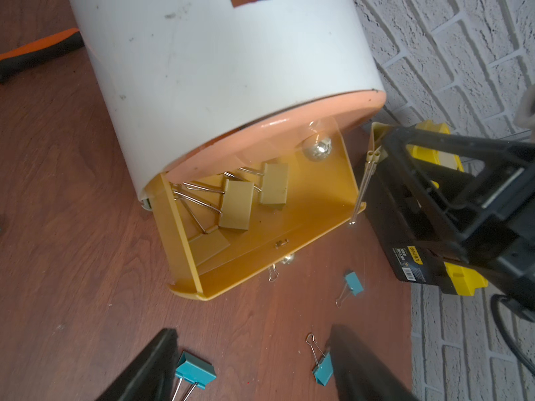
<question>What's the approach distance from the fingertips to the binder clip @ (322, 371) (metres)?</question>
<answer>about 0.179 metres</answer>
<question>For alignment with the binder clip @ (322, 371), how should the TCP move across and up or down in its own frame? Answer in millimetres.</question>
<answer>121 millimetres to the right, 356 millimetres down</answer>
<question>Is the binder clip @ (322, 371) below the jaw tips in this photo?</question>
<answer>yes</answer>
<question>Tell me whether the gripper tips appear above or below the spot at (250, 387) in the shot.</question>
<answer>above</answer>
